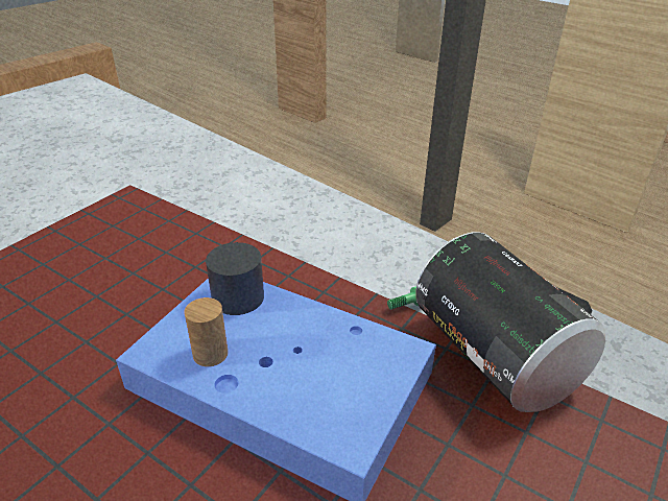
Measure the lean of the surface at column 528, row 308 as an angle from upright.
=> about 71°
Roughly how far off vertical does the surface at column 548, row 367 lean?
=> about 0°
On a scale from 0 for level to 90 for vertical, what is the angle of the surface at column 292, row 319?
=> about 0°
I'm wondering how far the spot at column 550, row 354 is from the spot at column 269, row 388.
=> about 7 inches
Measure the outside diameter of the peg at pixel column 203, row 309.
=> about 1 inch
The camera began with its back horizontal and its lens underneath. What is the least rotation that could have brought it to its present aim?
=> about 54°
